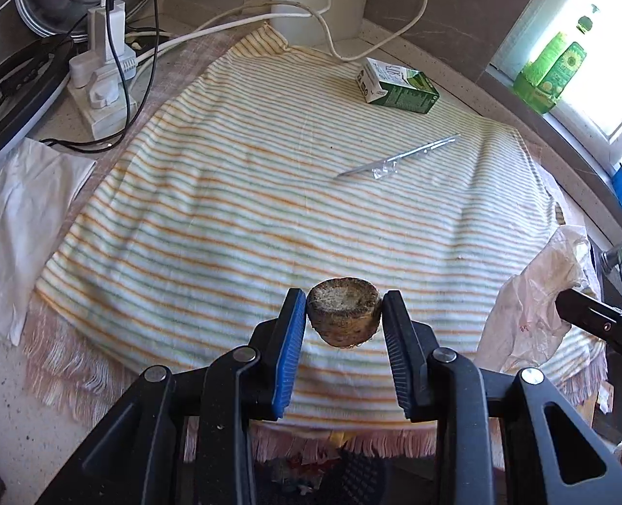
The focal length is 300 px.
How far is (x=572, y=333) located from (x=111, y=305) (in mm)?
424

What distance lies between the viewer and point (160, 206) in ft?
0.677

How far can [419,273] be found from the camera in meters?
0.237

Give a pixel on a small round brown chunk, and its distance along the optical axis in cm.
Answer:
(344, 318), 10.4 cm

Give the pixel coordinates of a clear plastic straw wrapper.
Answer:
[398, 156]

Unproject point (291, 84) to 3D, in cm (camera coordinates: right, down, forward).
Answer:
(-2.9, -20.8, 33.2)

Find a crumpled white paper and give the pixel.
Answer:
(542, 299)

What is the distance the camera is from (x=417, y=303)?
0.724ft

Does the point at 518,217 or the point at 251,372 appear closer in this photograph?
the point at 251,372

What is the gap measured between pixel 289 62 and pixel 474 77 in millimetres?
377

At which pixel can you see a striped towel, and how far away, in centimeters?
(244, 206), 22.5 centimeters

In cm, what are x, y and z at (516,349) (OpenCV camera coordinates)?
(11.2, 5.8, 13.2)

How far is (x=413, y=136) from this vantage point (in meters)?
0.343

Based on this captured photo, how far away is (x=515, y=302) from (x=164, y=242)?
8.88 inches

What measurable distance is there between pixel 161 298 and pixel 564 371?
358 millimetres

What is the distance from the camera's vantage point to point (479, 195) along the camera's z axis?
30.6 centimetres

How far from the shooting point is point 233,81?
300 millimetres

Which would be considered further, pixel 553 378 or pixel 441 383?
pixel 553 378

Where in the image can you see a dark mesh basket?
(356, 489)

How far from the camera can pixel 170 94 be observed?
0.268 metres

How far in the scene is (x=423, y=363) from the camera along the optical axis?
0.074 m
